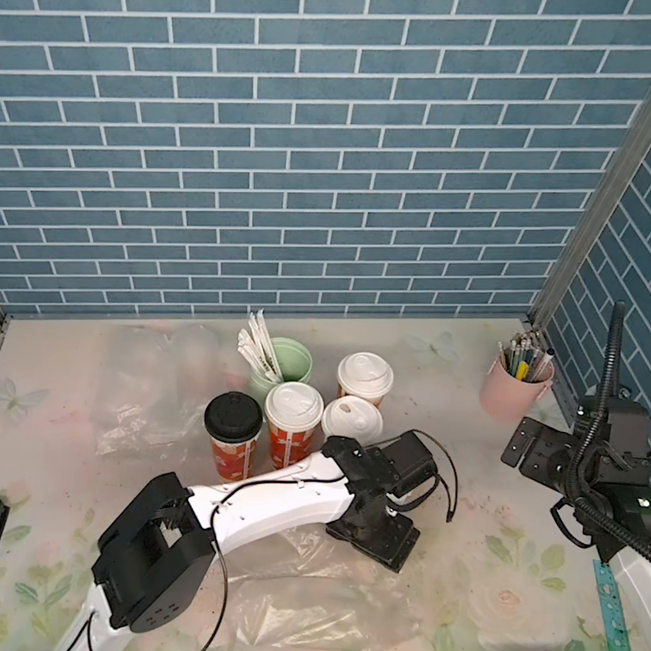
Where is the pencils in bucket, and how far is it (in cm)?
(529, 357), 96.5 cm
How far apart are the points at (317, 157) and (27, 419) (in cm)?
70.9
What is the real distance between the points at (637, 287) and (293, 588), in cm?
76.4
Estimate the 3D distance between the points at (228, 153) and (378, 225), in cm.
32.1
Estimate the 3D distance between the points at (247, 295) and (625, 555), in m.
0.867
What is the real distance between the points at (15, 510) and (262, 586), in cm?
42.9
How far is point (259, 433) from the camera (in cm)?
85.9
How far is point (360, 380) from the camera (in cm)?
89.9
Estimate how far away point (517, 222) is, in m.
1.098
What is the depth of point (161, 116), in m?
0.930
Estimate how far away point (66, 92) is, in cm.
90.1
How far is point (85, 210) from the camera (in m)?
1.062
